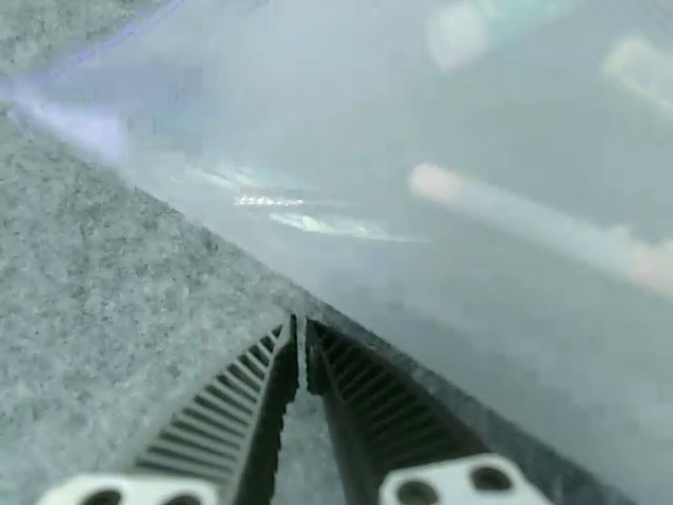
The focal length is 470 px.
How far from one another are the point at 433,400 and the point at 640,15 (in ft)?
0.553

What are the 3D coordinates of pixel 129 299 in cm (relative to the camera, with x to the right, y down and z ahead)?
(-7.0, 1.6, 16.3)

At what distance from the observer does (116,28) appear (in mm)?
194

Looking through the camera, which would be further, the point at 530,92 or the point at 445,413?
the point at 530,92

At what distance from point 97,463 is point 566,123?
0.191 m

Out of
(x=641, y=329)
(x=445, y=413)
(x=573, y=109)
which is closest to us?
(x=445, y=413)

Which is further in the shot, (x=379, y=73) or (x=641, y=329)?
(x=379, y=73)

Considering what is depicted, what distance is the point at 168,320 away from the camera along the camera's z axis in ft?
0.524

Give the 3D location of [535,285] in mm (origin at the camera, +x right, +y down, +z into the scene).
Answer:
(63, 11, 150)

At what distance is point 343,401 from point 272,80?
0.131 meters

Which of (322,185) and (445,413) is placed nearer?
(445,413)

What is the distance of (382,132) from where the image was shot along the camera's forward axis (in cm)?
17.1

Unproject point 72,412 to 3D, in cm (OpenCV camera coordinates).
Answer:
(-8.5, 5.2, 15.5)

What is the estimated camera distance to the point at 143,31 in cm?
19.3

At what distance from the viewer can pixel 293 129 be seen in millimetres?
174

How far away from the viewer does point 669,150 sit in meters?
0.158

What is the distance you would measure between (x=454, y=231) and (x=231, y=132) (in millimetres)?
89

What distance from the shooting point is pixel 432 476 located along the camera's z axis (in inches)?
2.82

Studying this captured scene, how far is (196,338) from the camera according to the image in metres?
0.157

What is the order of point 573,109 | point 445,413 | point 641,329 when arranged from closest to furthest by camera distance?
point 445,413 → point 641,329 → point 573,109

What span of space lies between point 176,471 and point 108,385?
9.5 cm

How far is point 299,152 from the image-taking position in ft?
0.563

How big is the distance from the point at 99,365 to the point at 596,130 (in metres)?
0.185
